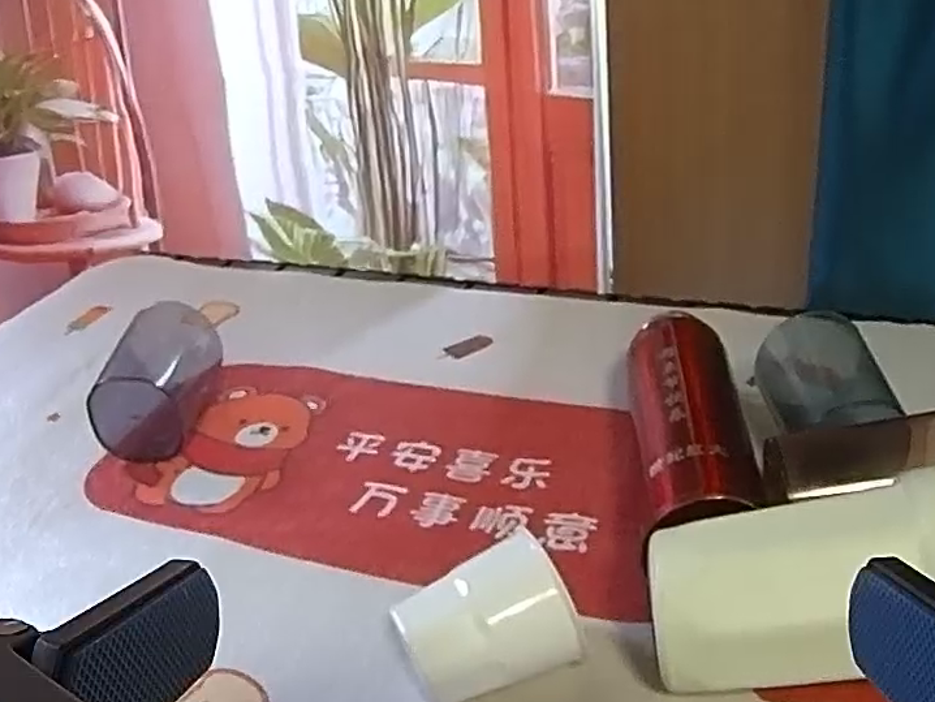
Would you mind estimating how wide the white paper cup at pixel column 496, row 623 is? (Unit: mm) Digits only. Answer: 69
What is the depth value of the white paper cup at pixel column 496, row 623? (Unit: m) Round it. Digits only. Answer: 0.38
